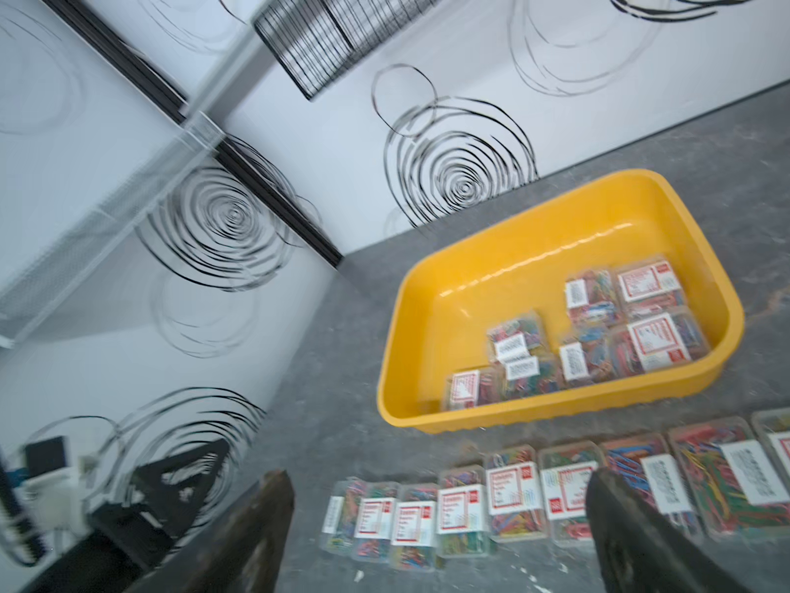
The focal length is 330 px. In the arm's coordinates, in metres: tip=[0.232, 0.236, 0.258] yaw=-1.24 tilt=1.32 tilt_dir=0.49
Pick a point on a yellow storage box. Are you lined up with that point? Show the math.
Yellow storage box: pixel (513, 246)
Spot straight below the gripper: below the picture
Error right in the picture ≈ -0.008 m
Error up in the picture ≈ 0.347 m
Picture right, in the arm's axes = (cos(yaw), sin(yaw)) = (cos(-1.24), sin(-1.24)) = (0.325, -0.946)
Picture up, in the arm's axes = (-sin(yaw), cos(yaw)) = (0.946, 0.325)
Move = error right × picture right + error up × picture up = -0.008 × (0.325, -0.946) + 0.347 × (0.946, 0.325) = (0.326, 0.120) m
Goal = tip + move = (0.232, 0.236) + (0.326, 0.120) = (0.558, 0.356) m
Distance to move = √(0.326² + 0.120²) = 0.347 m
Lined up (within 0.02 m)? 0.347 ≥ 0.02, so no
